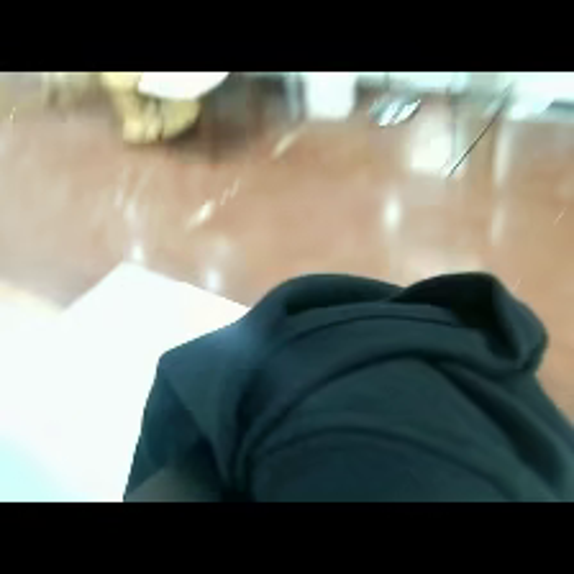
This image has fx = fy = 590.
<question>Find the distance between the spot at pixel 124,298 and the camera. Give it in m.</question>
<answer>1.052 metres</answer>
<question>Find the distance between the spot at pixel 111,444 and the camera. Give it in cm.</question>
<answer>82.7 centimetres</answer>
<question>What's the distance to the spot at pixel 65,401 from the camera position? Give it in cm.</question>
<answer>90.2 centimetres</answer>
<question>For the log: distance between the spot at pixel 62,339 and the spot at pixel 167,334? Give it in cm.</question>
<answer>18.7 centimetres</answer>
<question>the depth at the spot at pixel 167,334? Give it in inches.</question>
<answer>38.2 inches</answer>
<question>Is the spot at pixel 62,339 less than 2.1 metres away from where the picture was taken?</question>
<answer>yes</answer>
